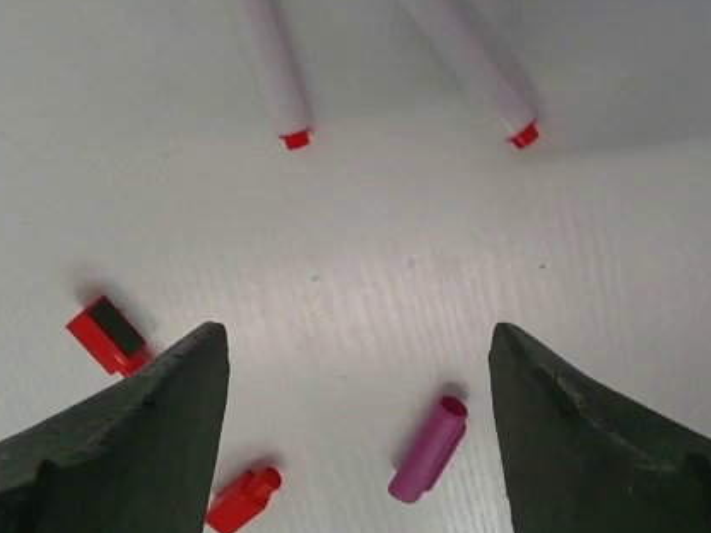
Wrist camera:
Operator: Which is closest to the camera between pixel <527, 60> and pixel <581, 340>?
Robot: pixel <527, 60>
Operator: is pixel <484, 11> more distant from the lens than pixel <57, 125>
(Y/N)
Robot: N
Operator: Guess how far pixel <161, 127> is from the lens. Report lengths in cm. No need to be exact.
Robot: 20
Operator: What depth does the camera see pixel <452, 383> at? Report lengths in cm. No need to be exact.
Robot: 22
